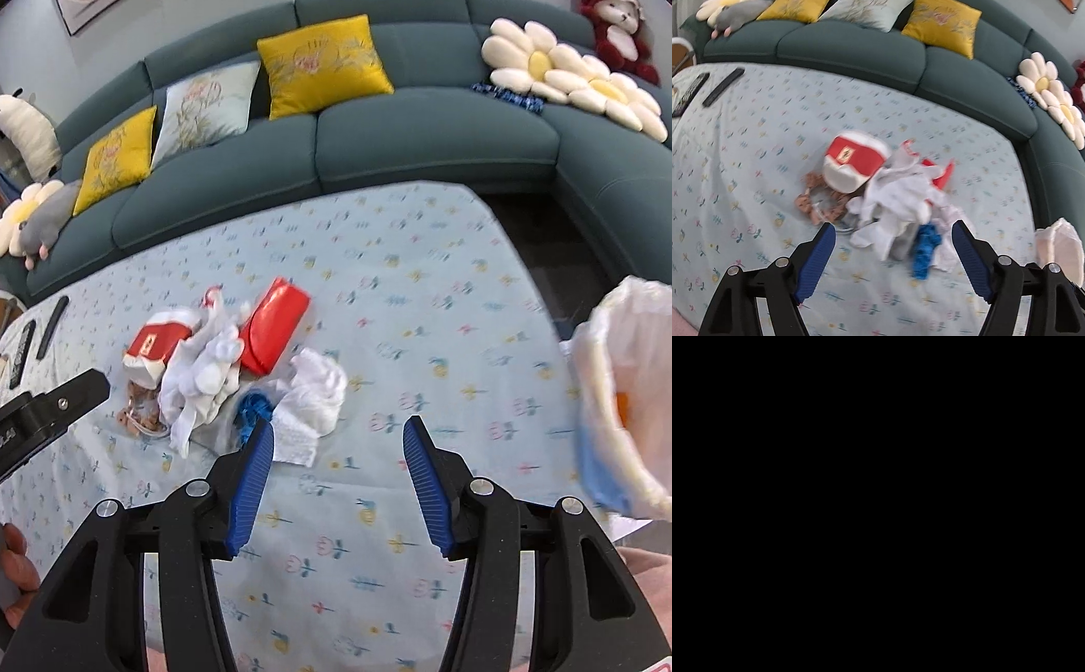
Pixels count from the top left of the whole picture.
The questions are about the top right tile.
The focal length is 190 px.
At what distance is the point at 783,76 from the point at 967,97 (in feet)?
2.368

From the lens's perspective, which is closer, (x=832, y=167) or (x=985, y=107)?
(x=832, y=167)

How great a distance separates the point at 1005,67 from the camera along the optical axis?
971mm

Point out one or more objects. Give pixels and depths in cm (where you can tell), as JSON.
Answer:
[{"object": "white-lined bin", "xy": [1060, 249]}, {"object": "teal sofa", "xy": [861, 49], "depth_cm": 70.1}, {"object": "blue scrap", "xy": [925, 249], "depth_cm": 22.7}]

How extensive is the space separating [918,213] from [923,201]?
2.1 centimetres

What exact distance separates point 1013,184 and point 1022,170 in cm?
70.0

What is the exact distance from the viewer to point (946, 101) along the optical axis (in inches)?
29.99

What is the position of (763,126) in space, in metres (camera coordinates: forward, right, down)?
(0.299, -0.216, -0.078)

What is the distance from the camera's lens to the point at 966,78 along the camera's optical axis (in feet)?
2.413

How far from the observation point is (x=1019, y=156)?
874 mm

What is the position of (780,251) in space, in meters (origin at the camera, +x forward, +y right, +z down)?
(0.200, -0.127, 0.105)

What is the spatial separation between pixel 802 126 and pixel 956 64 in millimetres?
826

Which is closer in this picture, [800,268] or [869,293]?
[800,268]

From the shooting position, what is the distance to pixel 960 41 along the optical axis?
32.74 inches

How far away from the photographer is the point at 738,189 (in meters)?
0.226

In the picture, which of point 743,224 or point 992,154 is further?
point 992,154

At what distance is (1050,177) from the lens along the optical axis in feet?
1.941

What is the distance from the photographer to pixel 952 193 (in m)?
0.308
